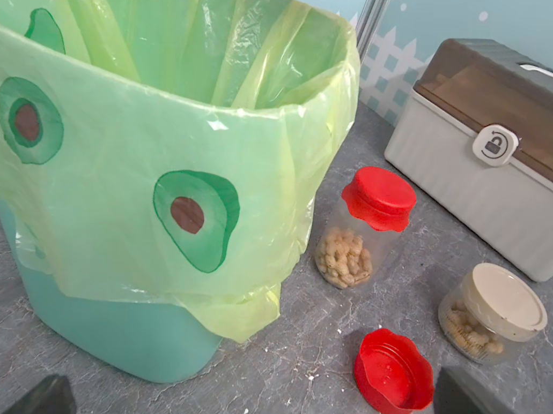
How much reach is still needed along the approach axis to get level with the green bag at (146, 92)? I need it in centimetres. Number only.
6.5
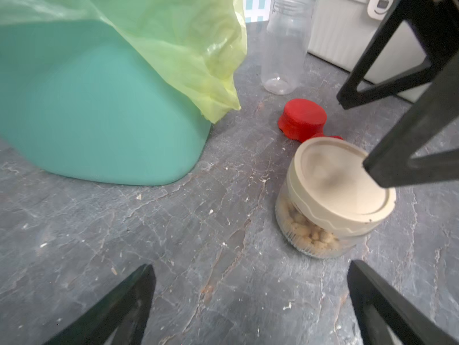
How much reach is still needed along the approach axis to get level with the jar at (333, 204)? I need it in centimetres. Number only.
4.4
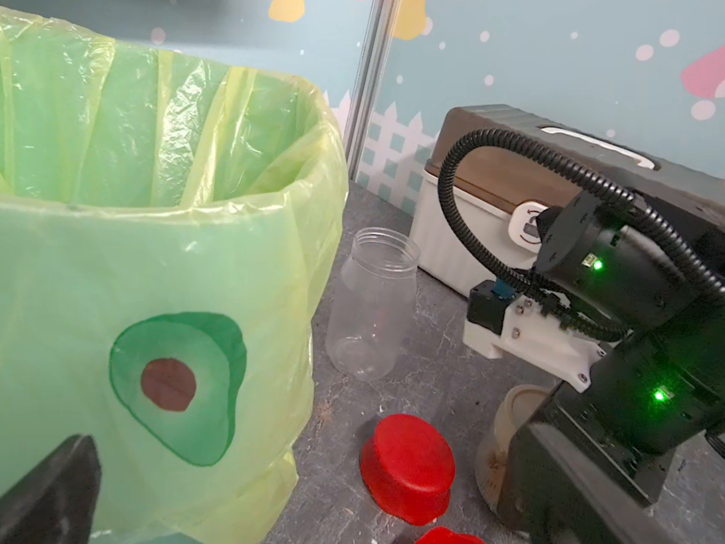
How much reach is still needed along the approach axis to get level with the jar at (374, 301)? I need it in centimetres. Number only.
25.9
